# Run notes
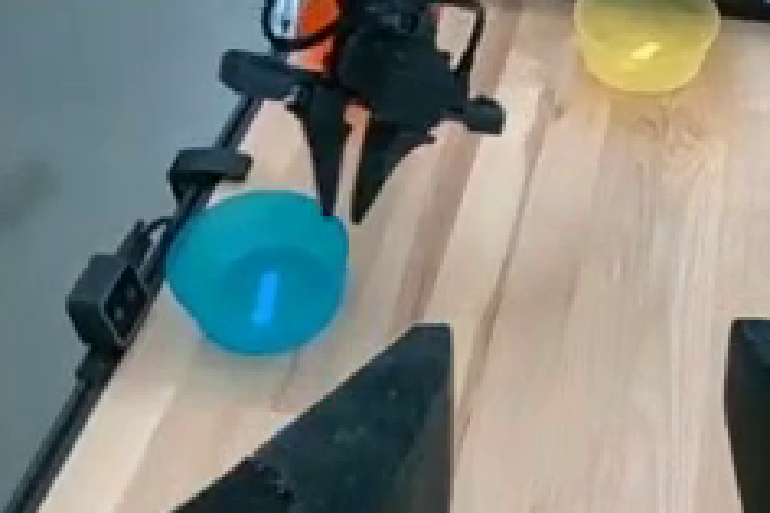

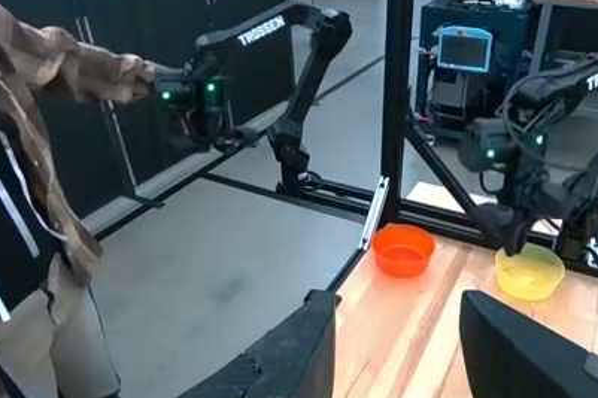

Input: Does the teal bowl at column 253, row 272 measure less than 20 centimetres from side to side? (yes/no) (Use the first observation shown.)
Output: yes
